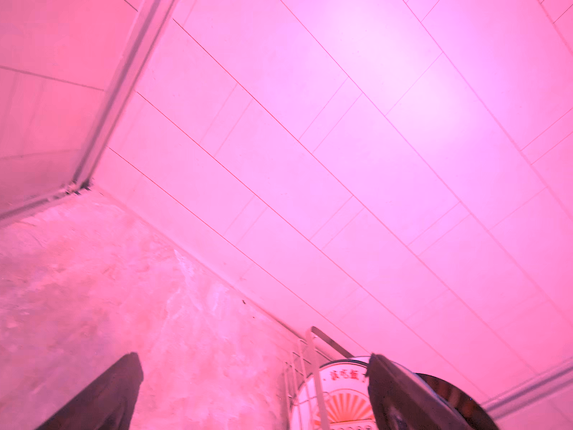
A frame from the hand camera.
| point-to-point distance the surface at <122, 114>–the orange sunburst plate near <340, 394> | 611 millimeters |
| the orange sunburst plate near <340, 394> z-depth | 389 millimeters |
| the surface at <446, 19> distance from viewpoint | 455 millimeters |
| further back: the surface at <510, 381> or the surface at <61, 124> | the surface at <510, 381> |
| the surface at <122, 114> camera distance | 436 millimeters |
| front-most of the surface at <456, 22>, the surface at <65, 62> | the surface at <65, 62> |
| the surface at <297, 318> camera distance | 631 millimeters |
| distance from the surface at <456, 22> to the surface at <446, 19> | 17 millimeters |
